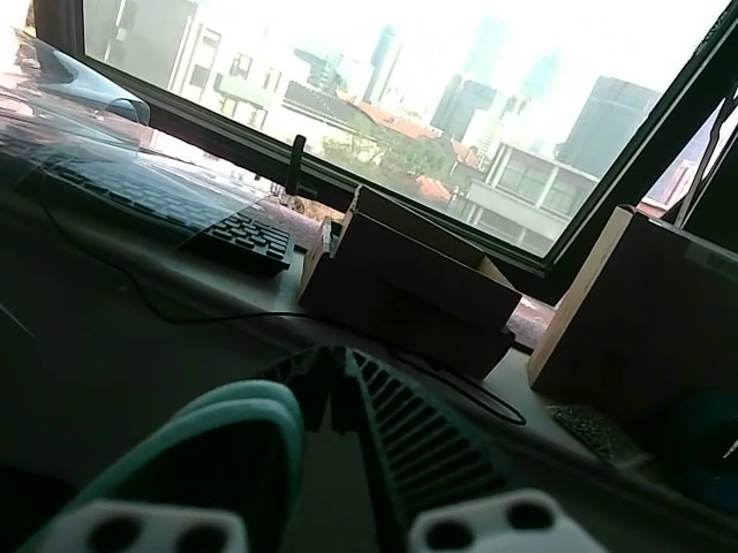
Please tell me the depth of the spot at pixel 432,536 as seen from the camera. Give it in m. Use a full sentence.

In camera coordinates, the spot at pixel 432,536 has a depth of 0.078 metres.

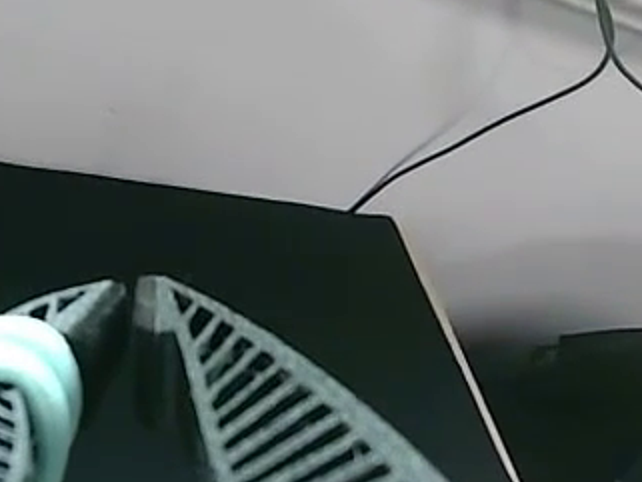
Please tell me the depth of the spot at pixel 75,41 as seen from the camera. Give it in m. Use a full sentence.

In camera coordinates, the spot at pixel 75,41 has a depth of 0.460 metres.

